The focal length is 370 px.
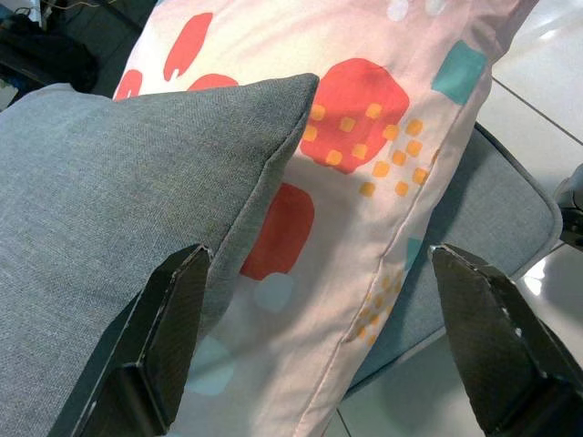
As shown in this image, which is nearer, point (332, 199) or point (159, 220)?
point (159, 220)

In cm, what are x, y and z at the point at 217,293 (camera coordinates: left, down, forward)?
(3.2, 3.2, 16.3)

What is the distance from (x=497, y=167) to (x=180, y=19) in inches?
11.43

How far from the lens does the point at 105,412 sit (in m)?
0.06

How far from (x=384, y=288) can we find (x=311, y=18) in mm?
173

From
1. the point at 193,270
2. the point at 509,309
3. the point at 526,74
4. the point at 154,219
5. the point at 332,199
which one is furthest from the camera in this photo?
the point at 526,74

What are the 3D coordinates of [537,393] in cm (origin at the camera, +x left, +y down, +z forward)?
(-4.5, 3.2, 6.8)

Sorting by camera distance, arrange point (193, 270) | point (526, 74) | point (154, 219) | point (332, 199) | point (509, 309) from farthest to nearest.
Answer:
point (526, 74), point (332, 199), point (154, 219), point (193, 270), point (509, 309)

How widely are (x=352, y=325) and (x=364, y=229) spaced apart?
0.190 feet

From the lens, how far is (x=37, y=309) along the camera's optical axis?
14.2 cm

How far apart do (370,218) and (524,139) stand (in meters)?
0.60

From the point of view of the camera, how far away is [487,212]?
0.29 m

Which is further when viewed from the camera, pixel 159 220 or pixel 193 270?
pixel 159 220

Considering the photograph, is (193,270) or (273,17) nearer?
(193,270)

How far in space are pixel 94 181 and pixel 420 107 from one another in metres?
0.18

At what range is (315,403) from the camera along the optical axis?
0.745 feet

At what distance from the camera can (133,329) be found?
0.07 metres

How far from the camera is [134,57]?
354 millimetres

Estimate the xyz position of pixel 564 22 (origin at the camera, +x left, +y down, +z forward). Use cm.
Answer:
(-51.1, -36.9, 70.5)

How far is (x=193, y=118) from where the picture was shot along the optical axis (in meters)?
0.16

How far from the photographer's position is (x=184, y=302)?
0.298 ft

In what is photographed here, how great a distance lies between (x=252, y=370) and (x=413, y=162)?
16.0 centimetres

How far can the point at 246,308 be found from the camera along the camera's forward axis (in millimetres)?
230
